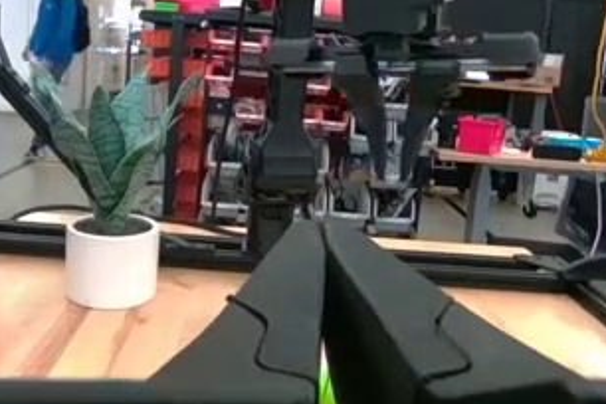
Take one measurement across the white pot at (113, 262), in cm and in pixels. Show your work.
True size: about 9.2 cm
Edge pixels: (66, 262), (157, 262)
Size in the image = 157 - 66 = 91 px
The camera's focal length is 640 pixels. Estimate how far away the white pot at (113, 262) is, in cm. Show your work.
Depth = focal length * true size / size in the image = 640 * 9.2 / 91 = 64.7 cm
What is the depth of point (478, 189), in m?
2.726
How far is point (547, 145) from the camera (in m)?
2.469
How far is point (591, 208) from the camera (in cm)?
284.5
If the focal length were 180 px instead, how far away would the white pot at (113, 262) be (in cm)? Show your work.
Depth = focal length * true size / size in the image = 180 * 9.2 / 91 = 18.2 cm
